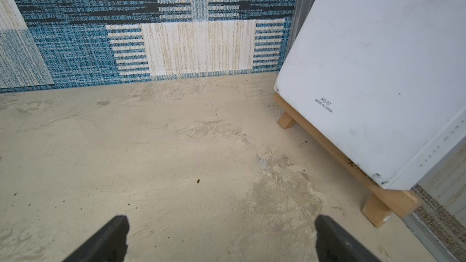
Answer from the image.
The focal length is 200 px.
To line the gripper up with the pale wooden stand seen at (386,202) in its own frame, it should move 14.8 cm to the right and 5.6 cm down.
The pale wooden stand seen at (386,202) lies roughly 17.1 cm from the fingertips.
